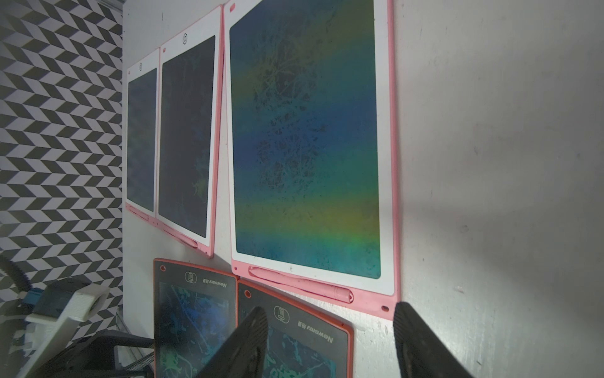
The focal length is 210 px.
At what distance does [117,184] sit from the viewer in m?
0.550

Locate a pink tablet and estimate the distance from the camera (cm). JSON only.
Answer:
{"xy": [307, 147], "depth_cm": 17.8}

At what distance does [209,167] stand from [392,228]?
226 mm

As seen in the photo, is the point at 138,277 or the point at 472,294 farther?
the point at 138,277

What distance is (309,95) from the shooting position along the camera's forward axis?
176 millimetres

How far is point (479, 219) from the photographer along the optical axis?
0.112 meters

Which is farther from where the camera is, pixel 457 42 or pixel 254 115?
pixel 254 115

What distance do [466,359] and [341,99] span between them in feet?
0.552

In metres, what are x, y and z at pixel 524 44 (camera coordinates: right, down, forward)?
(0.104, -0.067, 0.102)

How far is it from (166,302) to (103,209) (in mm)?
404

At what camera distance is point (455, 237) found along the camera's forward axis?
0.118m

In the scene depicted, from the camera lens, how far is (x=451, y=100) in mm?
119

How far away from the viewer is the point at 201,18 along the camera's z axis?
28.3cm

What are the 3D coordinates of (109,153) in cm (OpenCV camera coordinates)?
(-50.2, -9.2, 52.9)

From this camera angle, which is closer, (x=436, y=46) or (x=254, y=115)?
(x=436, y=46)

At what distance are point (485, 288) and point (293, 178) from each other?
0.471 ft

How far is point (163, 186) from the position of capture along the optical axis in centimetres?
34.3

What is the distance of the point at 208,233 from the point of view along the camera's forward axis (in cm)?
26.7
